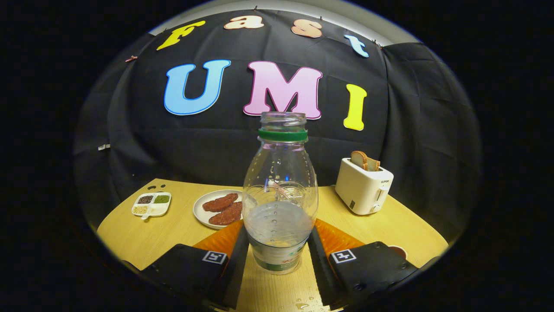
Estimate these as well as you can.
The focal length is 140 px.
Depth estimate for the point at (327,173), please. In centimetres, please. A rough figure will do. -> 73 centimetres
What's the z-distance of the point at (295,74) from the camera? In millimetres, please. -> 540 millimetres
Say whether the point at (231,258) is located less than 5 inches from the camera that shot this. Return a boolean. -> true
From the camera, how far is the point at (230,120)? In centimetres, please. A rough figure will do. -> 53 centimetres
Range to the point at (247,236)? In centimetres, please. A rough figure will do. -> 11 centimetres
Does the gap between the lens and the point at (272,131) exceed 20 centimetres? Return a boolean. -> false
